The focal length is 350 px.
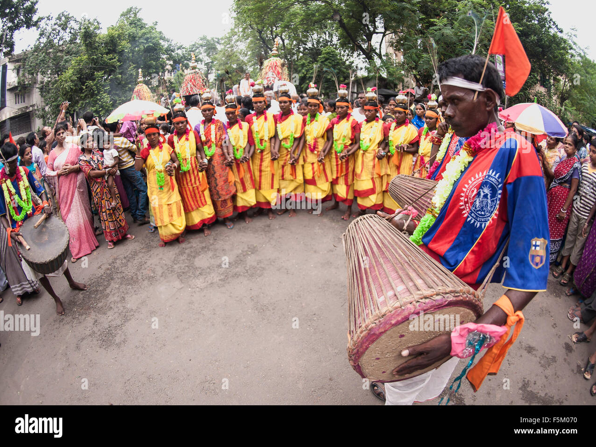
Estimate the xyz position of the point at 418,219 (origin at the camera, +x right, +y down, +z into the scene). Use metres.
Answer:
(0.87, -0.02, 2.56)

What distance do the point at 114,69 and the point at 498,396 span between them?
21.9 metres

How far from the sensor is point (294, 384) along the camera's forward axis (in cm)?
332

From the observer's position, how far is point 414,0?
590 inches

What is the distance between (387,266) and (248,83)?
12577 mm

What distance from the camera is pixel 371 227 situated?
8.02 ft

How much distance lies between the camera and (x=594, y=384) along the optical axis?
127 inches

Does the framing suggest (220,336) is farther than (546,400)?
Yes

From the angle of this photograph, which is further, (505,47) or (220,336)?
(220,336)

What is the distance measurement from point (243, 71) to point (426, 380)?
3361cm

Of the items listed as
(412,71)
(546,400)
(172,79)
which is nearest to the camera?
(546,400)

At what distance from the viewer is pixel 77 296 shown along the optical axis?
489cm

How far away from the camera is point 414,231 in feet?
7.63

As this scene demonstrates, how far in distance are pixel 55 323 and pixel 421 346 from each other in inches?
181

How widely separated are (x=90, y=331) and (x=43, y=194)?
2031 mm

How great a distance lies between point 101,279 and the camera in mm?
5211

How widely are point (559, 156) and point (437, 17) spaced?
13.3 metres

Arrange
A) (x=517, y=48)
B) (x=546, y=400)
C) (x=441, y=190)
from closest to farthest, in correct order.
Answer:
(x=517, y=48), (x=441, y=190), (x=546, y=400)

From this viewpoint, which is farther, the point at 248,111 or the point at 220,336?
the point at 248,111

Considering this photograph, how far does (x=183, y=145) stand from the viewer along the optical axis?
5.70 meters

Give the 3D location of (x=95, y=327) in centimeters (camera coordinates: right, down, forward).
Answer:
(-246, 127, 428)

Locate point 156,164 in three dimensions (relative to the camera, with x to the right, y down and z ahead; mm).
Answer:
(-2208, -915, 5504)

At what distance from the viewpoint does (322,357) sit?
3.61 m
